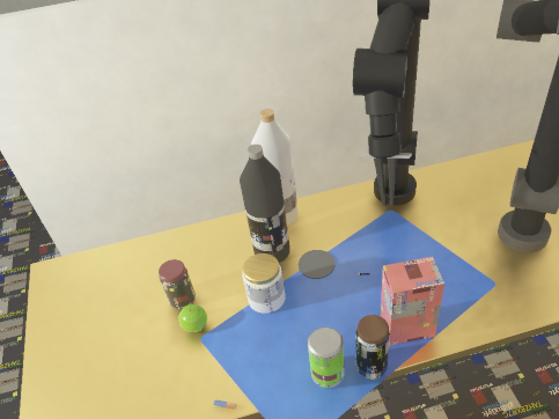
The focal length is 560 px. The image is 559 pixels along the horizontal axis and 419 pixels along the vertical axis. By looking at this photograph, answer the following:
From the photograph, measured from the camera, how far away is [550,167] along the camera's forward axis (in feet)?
3.67

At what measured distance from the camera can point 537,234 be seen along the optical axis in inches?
49.87

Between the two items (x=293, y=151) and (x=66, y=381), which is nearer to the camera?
(x=66, y=381)

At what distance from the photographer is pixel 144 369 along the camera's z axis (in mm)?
1161

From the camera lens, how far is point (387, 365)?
42.57 inches

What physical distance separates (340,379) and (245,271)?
292 mm

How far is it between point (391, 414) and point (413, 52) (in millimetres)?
1265

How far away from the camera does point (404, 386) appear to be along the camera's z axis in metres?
1.93

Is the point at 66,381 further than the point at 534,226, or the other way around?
the point at 534,226

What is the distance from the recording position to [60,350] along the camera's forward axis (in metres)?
1.22

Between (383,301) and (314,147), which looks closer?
(383,301)

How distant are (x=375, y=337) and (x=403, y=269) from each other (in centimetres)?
14.5

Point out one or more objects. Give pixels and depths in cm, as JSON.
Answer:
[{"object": "bottle", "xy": [264, 205], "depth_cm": 119.8}, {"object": "coaster", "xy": [316, 264], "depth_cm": 131.1}, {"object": "jar", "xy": [372, 346], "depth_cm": 100.3}, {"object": "box", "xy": [411, 299], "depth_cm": 103.6}]

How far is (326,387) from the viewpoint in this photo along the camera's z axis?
1.08 metres

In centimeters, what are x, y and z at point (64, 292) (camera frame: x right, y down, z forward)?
(-50.4, 19.5, 133.6)

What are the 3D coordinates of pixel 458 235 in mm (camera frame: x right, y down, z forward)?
(434, 63, 1335)

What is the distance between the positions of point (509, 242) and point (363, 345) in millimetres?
496

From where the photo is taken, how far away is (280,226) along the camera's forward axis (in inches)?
49.65
